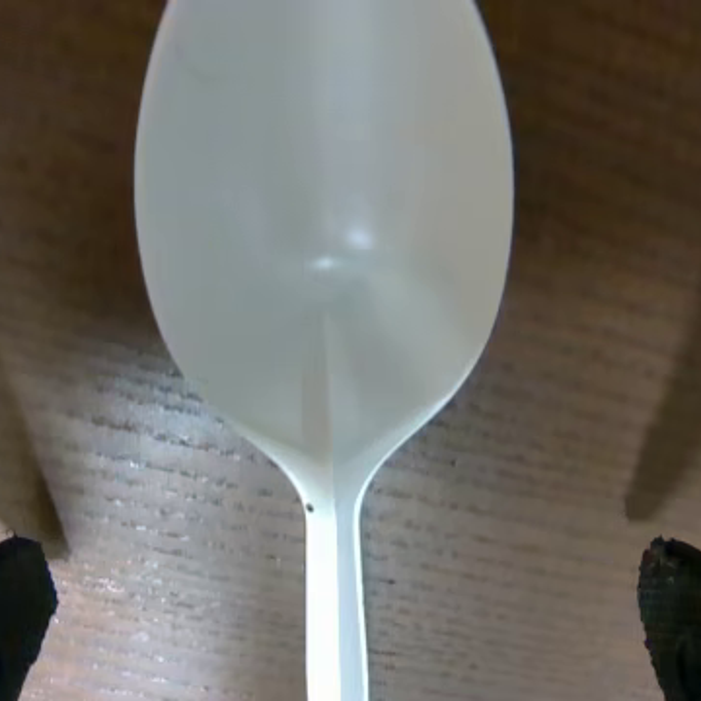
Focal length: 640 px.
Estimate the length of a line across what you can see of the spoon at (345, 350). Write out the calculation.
Physical span ≈ 3.7 cm
Endpoints: (172, 350), (479, 350)
Apparent span = 479 − 172 = 307 px
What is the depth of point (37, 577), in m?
0.09
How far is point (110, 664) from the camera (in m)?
0.11
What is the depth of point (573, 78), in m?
0.07
